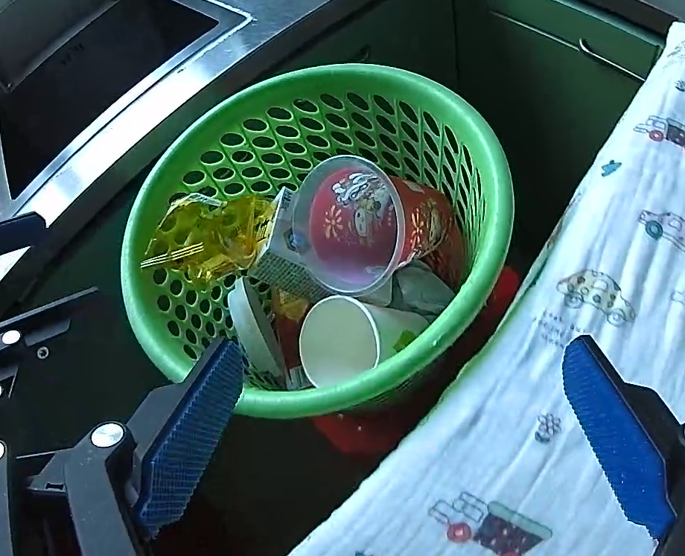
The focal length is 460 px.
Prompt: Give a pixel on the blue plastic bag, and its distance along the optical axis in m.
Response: I can't see the blue plastic bag here.

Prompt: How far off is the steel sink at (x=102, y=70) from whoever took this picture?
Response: 0.667 m, roughly.

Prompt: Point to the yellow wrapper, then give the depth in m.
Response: (x=207, y=234), 0.310 m

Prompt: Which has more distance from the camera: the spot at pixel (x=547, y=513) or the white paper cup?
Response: Probably the white paper cup.

